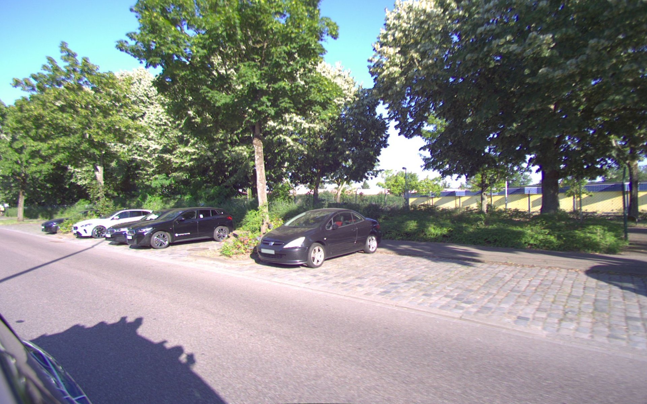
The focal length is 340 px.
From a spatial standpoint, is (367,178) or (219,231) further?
(367,178)

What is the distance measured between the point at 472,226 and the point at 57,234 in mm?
23020

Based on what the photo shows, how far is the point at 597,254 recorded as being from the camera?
28.8 feet

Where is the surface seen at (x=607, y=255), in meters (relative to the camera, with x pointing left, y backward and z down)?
(-7.36, -8.55, 1.35)

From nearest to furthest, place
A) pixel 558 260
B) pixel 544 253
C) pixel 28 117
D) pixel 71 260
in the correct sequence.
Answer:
pixel 558 260 < pixel 544 253 < pixel 71 260 < pixel 28 117

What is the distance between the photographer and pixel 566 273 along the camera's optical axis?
23.2ft

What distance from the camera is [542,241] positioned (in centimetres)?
1019

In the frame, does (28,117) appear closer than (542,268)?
No

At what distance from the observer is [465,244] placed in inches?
441

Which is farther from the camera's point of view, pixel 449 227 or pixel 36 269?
pixel 449 227

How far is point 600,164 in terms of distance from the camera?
38.5 feet

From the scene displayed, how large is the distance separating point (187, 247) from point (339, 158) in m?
9.43

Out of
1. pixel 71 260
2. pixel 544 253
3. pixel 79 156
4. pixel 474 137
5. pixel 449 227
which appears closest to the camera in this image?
pixel 544 253

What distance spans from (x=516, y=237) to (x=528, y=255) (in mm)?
1987

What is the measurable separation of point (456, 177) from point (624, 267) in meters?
22.1

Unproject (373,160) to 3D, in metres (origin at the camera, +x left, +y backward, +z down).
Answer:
(-3.30, -19.96, -2.31)

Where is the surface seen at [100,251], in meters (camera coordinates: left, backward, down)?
(8.57, -13.25, 1.93)

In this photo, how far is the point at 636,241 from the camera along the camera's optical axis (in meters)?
10.1

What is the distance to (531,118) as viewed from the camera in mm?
9735

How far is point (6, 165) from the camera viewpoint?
32.3m

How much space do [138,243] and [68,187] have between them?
126ft

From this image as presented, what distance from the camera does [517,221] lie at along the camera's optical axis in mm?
11949

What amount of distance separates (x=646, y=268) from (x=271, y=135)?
1781 centimetres
